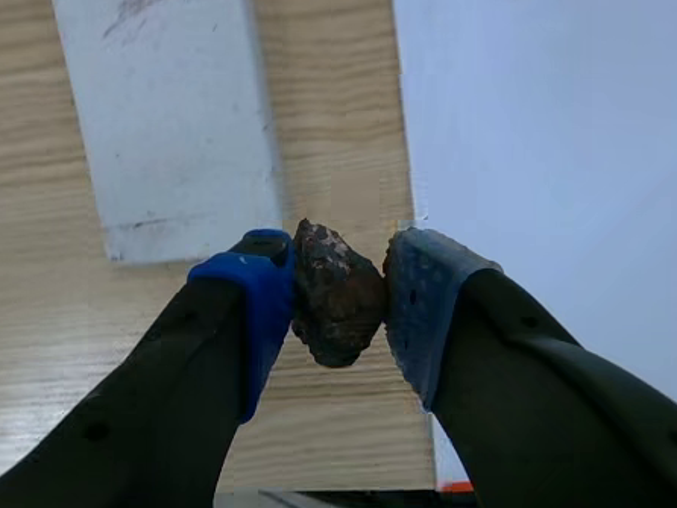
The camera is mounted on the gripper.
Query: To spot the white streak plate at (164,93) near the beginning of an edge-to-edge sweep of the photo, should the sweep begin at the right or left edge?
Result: Left
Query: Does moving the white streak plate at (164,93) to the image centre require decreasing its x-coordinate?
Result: No
